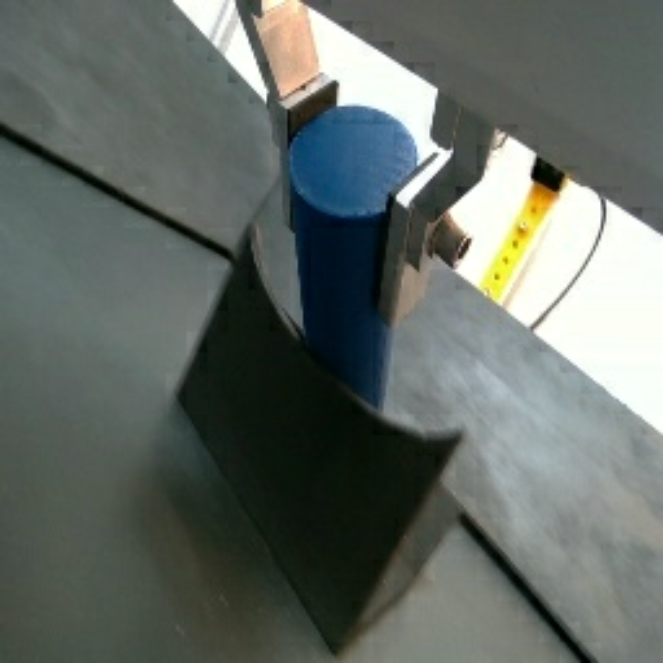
- I want to know how far pixel 345,400 is from the camera. (Unit: m) Digits only.
= 0.154
- Depth estimate for pixel 19,229, please. (Unit: m) Digits only.
= 0.225
- Quick one: pixel 625,317 or pixel 190,485, which is farther out from the camera?
= pixel 625,317
- Estimate depth: pixel 485,431. (Unit: m) Digits only.
= 0.378
- What's the z-distance of pixel 247,317 from the camera, in m? Digits only.
= 0.185
